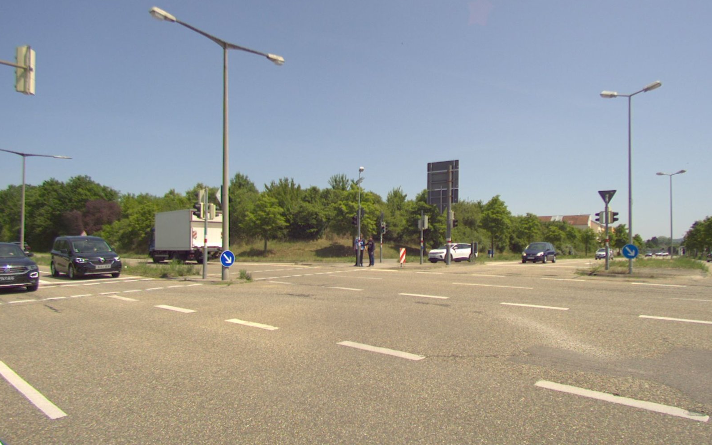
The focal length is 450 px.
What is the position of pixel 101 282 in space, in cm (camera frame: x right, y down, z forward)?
(-995, 229, 1760)

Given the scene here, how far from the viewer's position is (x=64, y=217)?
78420mm

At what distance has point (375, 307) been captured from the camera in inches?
387

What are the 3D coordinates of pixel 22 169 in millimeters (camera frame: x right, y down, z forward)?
(-28146, -4336, 38362)

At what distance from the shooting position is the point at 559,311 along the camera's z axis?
9.06 meters

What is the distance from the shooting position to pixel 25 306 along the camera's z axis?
1080 centimetres

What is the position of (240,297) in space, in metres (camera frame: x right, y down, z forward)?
(-3.12, 1.98, 12.11)

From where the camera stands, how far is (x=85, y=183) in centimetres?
8016

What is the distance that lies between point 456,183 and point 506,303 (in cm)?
1927

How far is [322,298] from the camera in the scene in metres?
11.6

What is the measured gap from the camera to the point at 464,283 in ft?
50.4

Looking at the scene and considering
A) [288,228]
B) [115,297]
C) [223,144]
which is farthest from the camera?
[288,228]

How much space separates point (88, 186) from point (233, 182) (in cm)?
3445

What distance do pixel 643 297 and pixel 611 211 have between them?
13.0m

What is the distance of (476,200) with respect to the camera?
7172 cm

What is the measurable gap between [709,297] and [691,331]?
520 centimetres

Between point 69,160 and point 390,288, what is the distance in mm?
38664

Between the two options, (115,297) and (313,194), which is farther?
(313,194)

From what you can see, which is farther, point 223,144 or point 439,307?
point 223,144

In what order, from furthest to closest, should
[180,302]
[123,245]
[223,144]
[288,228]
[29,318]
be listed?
1. [123,245]
2. [288,228]
3. [223,144]
4. [180,302]
5. [29,318]

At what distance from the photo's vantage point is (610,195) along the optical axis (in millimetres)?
22561

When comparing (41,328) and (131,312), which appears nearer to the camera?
(41,328)

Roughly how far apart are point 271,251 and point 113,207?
37762mm
